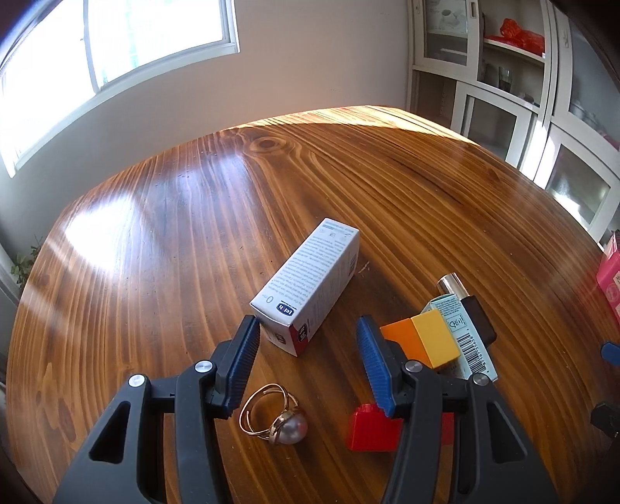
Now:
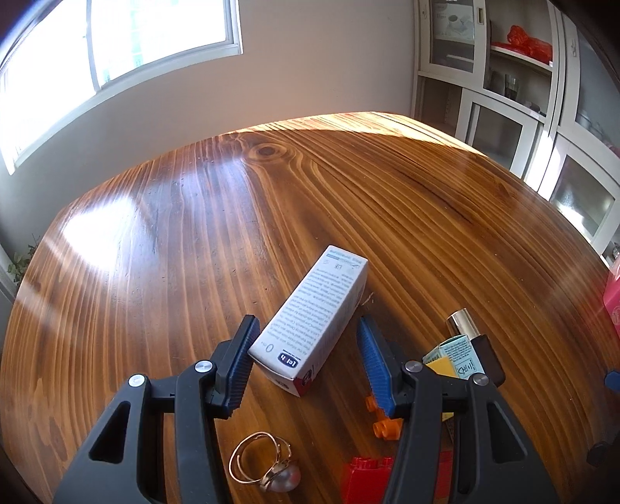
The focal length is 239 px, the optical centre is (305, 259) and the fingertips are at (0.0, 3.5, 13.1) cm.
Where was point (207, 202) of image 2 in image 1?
[213, 191]
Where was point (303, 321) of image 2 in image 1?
[299, 277]
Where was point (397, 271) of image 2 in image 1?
[391, 244]
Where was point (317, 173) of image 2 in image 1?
[316, 162]
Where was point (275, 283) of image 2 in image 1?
[280, 256]
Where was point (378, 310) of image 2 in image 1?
[373, 277]
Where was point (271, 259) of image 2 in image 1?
[276, 236]
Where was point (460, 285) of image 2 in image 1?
[450, 256]
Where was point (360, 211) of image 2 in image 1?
[356, 194]
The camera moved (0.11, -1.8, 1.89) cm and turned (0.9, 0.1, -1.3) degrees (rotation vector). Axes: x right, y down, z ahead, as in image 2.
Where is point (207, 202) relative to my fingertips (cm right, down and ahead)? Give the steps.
Same point in image 1: (213, 191)
Lens distortion: too large to triangulate
Estimated depth ≈ 26.3 cm
Right of the camera ≈ -11.8 cm
Down from the camera ≈ -6.8 cm
From the fingertips = (right, down, depth) - fingertips = (-11.8, -6.8, 26.3) - (0.0, 3.5, 13.1) = (-11.8, -10.3, 13.2) cm
Is that point where the fingertips would close? no
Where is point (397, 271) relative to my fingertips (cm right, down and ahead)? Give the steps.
Same point in image 1: (391, 244)
Lens distortion: too large to triangulate
Estimated depth ≈ 17.9 cm
Right of the camera ≈ 7.3 cm
Down from the camera ≈ 1.0 cm
From the fingertips = (right, down, depth) - fingertips = (7.3, 1.0, 17.9) - (0.0, 3.5, 13.1) = (7.3, -2.5, 4.8) cm
Is that point where the fingertips would close? no
